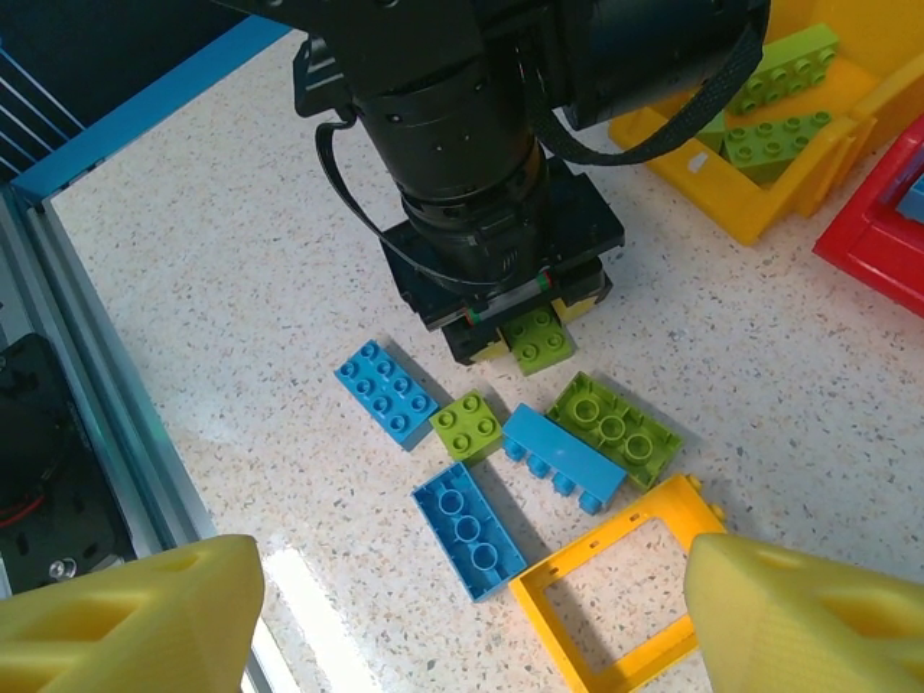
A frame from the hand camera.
**Which way should the gripper drift, left or right, to bump into the yellow bin at pixel [881, 35]?
A. right B. left**
A. right

**If the yellow bin at pixel [881, 35] were pushed to the left in the image, would it end up nearer the photo's centre?
A. yes B. no**
A. yes

